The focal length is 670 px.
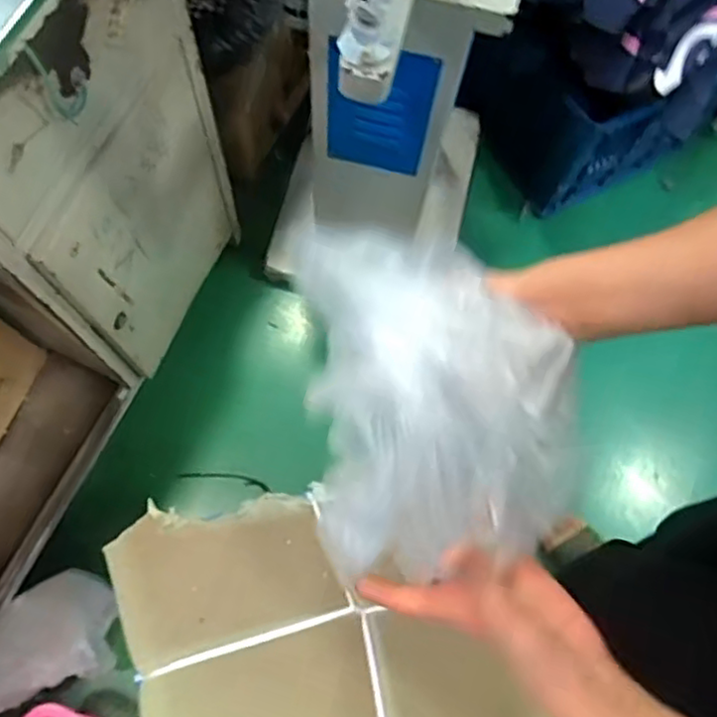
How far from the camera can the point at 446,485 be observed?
1.256 feet

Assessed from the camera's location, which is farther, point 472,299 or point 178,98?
point 178,98

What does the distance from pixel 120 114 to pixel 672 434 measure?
1.038 m

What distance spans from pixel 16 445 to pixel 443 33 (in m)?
0.915

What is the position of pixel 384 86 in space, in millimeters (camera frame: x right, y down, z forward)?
(24, -254, 629)

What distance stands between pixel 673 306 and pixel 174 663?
49.6 centimetres

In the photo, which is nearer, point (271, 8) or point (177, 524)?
point (177, 524)

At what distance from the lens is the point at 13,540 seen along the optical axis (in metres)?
1.062

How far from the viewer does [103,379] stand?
3.638 ft

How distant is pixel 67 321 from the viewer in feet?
2.734

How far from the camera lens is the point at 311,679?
0.627 meters

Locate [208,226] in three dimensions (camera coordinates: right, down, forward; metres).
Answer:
(-0.249, -0.219, 1.107)

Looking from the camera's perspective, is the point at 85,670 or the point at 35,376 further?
the point at 35,376

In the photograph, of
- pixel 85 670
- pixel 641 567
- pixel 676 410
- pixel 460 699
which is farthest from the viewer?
pixel 676 410

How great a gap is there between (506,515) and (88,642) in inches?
32.16

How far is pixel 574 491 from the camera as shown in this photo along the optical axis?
46.79 inches

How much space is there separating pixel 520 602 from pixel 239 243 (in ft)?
3.213

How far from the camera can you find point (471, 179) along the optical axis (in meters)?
1.310

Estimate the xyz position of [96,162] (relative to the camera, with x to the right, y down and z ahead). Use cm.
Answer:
(-28.9, -21.7, 73.1)

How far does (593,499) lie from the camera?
1.183 m

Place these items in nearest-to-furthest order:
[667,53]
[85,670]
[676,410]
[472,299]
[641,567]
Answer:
[472,299], [641,567], [85,670], [667,53], [676,410]

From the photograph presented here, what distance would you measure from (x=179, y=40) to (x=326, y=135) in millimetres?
250

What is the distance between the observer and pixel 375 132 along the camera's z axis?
36.51 inches
